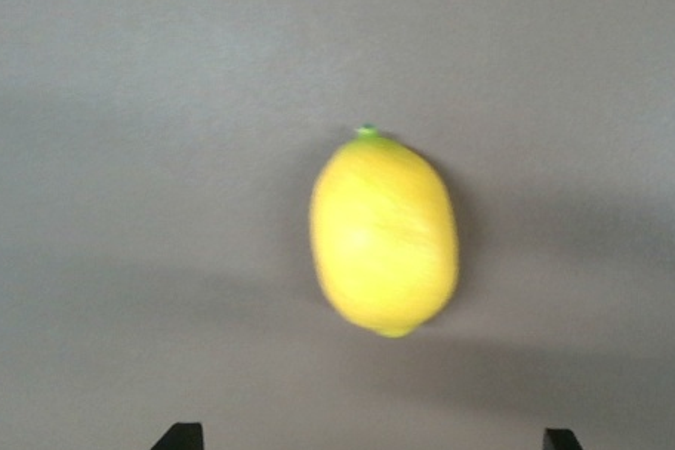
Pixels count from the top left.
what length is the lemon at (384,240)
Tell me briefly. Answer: The maximum extent of the lemon at (384,240) is roughly 0.101 m.
